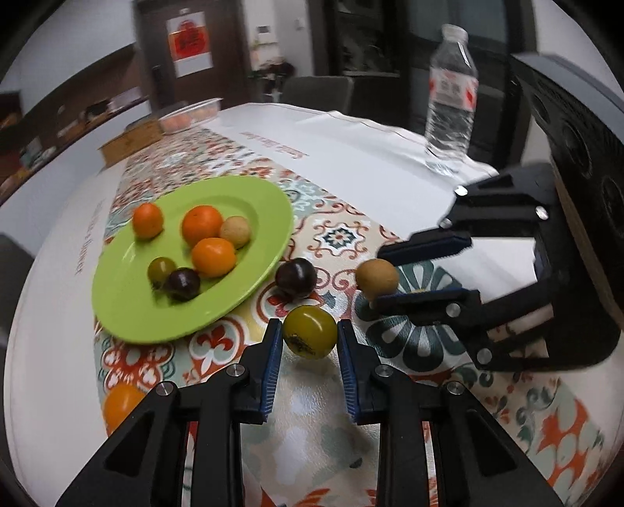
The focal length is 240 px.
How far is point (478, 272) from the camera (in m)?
0.169
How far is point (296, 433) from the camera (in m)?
0.107
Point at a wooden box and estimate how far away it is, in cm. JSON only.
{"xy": [130, 142], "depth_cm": 63.0}
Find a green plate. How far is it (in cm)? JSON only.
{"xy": [129, 307], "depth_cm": 15.8}
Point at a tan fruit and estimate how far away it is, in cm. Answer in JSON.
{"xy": [234, 231], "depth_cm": 18.8}
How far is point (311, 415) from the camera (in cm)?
11.4
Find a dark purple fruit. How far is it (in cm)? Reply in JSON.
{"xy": [296, 277], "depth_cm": 15.7}
